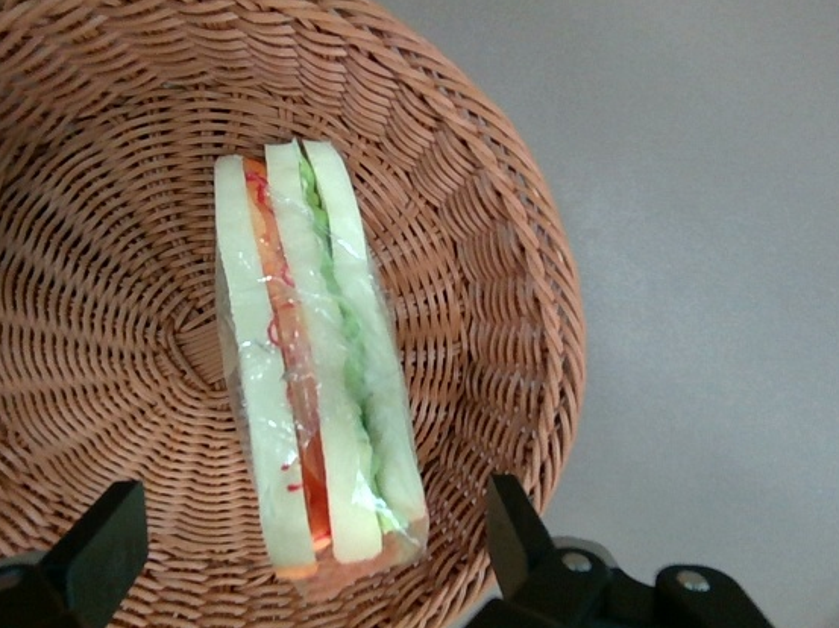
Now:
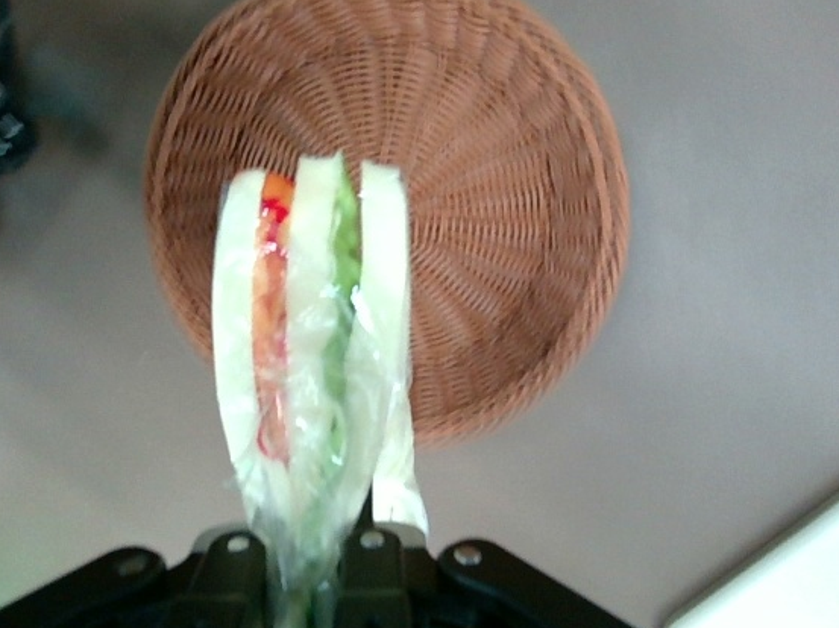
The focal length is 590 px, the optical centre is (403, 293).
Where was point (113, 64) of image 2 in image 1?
out of view
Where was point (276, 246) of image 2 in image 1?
moved
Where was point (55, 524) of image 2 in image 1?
out of view
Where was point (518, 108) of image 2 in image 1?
[402, 167]
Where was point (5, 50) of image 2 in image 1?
out of view
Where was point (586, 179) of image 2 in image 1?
[513, 265]
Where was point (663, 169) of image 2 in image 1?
[608, 236]
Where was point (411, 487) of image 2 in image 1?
moved
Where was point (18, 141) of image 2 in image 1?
out of view
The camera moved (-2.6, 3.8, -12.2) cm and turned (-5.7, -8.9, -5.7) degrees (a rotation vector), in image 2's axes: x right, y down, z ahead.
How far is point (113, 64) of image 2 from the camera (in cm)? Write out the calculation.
Match in image 1: out of view, so can't triangulate
Depth ≈ 39.5 cm
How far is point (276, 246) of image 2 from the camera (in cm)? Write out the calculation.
Match in image 1: it moved, so can't triangulate
Depth ≈ 13.7 cm
